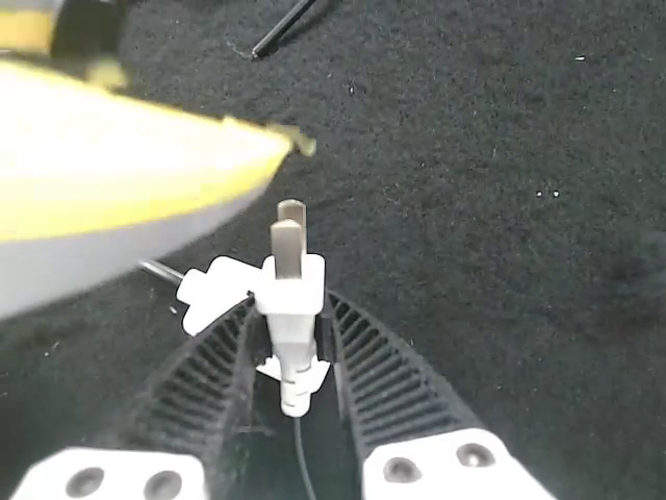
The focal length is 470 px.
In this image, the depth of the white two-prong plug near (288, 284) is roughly 11.2 cm.
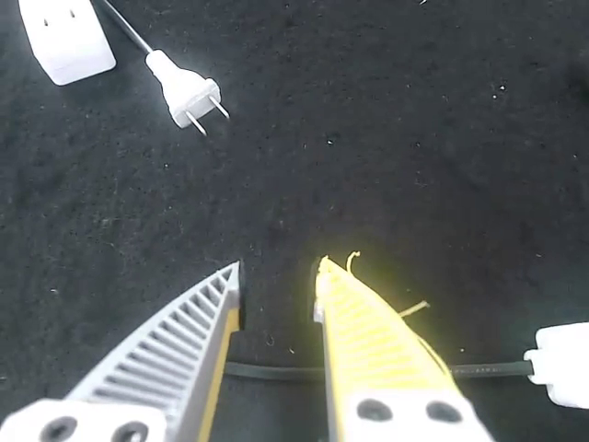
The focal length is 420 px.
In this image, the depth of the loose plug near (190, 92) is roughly 19.1 cm.
